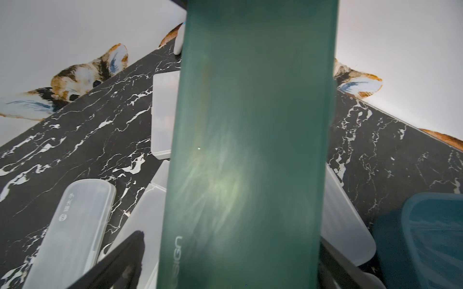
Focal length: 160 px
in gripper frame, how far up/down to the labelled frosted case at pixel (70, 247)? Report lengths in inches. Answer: The TCP, moving up or down in the gripper's frame to center on the labelled frosted case at pixel (70, 247), needs to go 5.0 in down.
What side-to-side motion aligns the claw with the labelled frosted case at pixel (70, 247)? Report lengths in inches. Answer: 8.3 in to the left to line up with the labelled frosted case at pixel (70, 247).
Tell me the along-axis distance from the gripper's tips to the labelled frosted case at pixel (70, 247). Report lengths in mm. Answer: 76 mm from the fingertips.
